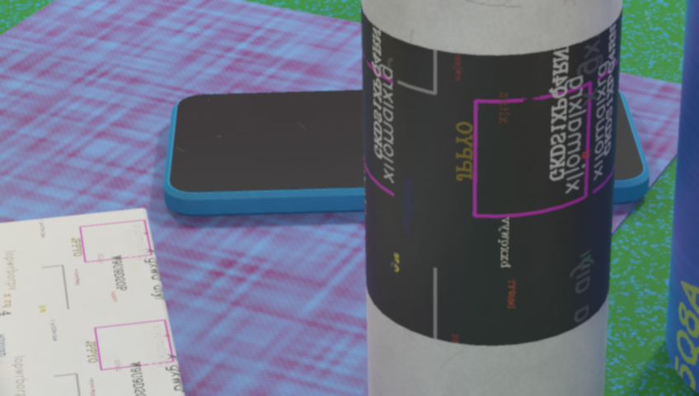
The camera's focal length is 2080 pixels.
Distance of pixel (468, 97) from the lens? 18.0 inches.
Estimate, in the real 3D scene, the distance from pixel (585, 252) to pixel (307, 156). 6.8 inches.
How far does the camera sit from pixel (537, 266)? 18.9 inches.
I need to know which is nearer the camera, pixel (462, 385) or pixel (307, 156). Pixel (462, 385).
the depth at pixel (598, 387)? 20.2 inches.
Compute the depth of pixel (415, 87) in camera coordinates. 18.2 inches.
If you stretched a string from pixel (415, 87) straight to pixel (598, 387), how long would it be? 3.9 inches.
